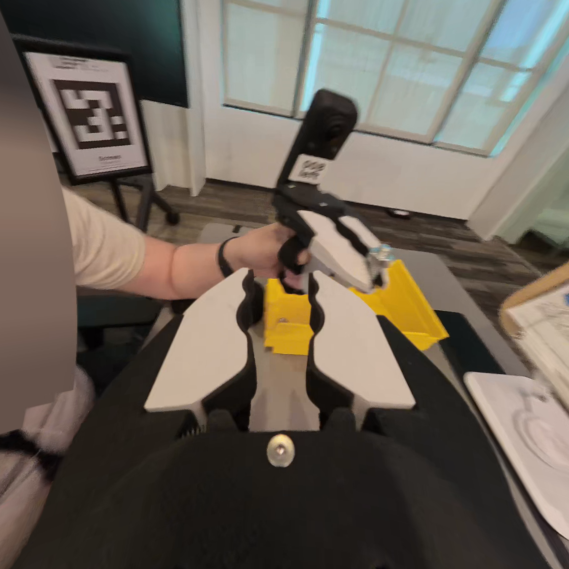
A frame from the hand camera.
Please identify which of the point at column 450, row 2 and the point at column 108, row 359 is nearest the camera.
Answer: the point at column 108, row 359
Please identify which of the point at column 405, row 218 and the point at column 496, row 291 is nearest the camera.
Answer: the point at column 496, row 291
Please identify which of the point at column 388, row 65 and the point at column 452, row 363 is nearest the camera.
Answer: the point at column 452, row 363
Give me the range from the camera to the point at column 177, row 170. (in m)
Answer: 2.48 m
